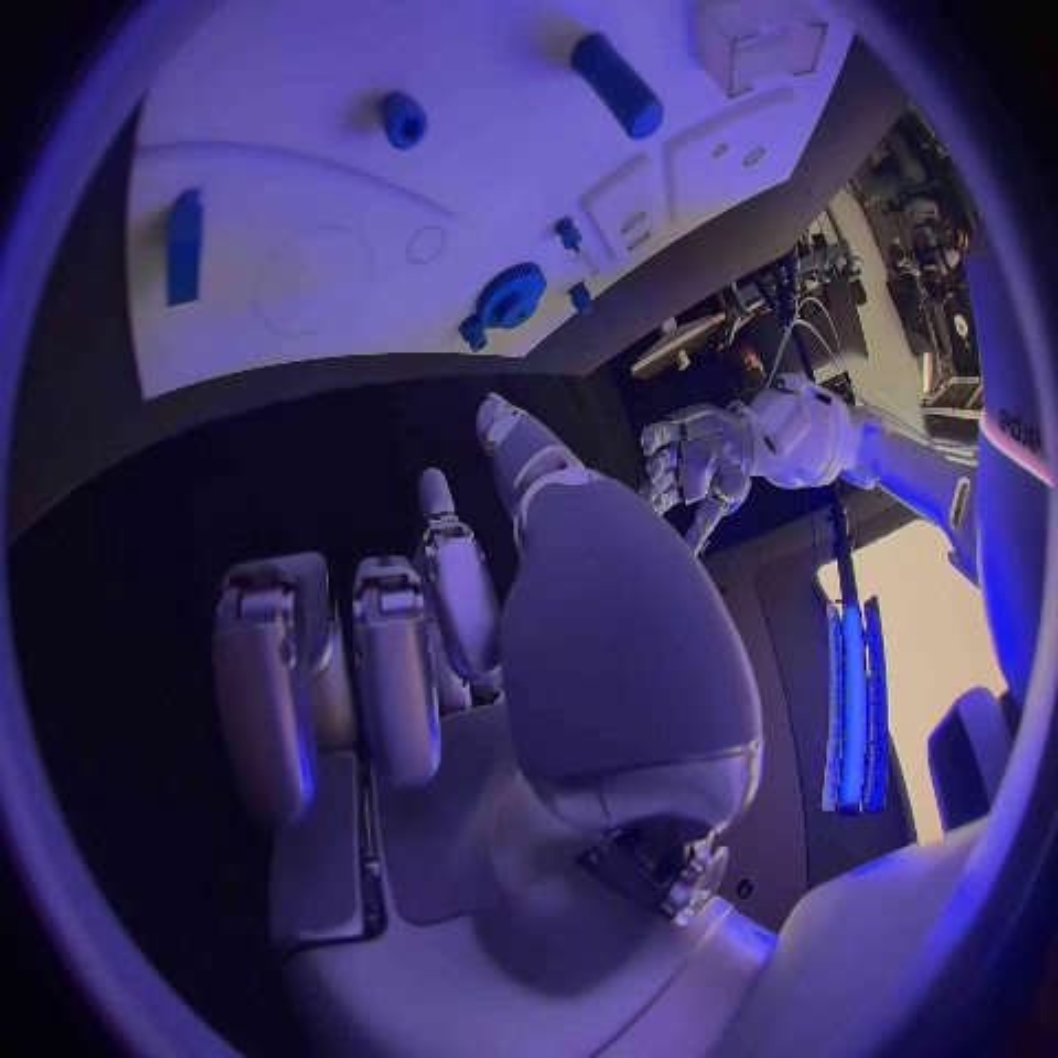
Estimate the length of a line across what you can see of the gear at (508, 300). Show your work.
Real span ≈ 5.7 cm
Opposite edges: (484, 325), (538, 271)
Span in pixels = √((538 − 484)² + (325 − 271)²) = 76 px
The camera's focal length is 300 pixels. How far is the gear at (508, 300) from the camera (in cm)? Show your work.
Depth = focal length × real span ÷ span in pixels = 300 × 5.7 ÷ 76 = 22.5 cm
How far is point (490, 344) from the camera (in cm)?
30.6
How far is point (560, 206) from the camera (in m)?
0.15
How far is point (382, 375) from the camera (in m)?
0.24
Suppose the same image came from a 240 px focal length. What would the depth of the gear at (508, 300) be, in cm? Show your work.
Depth = focal length × real span ÷ span in pixels = 240 × 5.7 ÷ 76 = 18.0 cm
